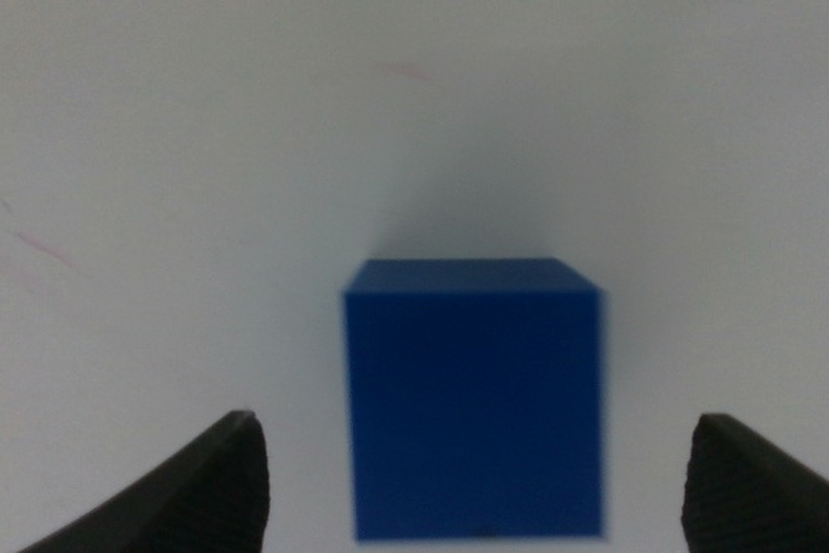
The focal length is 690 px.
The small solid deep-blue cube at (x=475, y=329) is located 2.5 centimetres from the end effector's fingertips.
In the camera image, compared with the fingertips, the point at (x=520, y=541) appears lower.
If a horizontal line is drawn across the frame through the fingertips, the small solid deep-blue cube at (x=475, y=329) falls above it.
